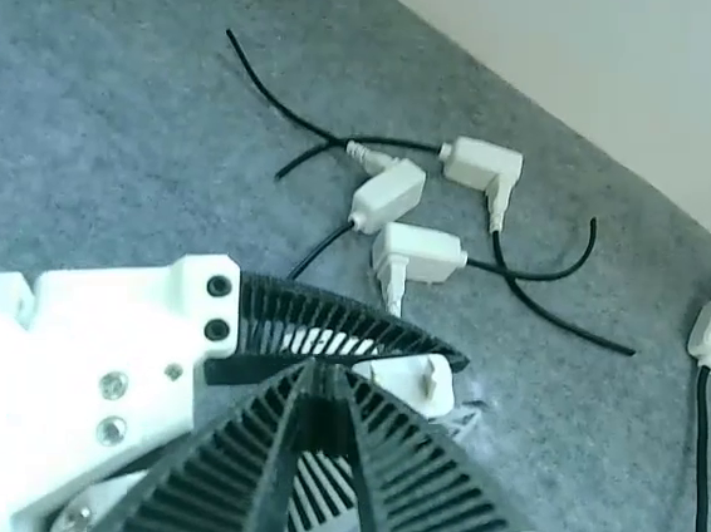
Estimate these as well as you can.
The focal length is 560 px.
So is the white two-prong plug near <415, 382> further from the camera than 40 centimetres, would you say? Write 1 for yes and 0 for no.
0
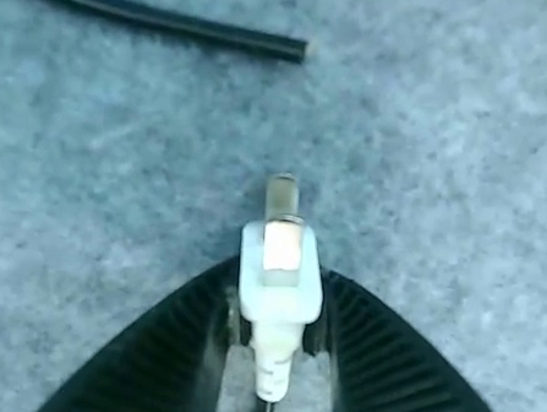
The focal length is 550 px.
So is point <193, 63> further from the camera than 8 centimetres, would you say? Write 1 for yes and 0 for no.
1
